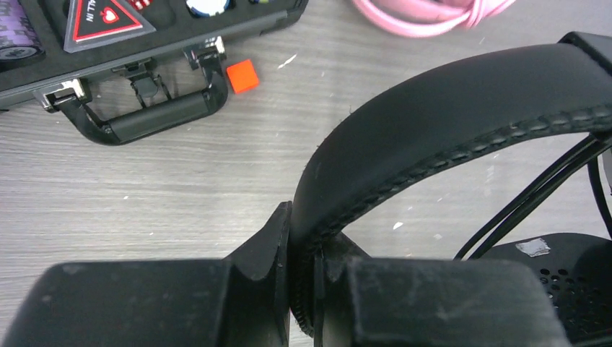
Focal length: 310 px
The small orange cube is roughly 2.6cm across.
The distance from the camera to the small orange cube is 30.6cm.
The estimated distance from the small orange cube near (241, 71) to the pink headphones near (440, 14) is 21.3cm.
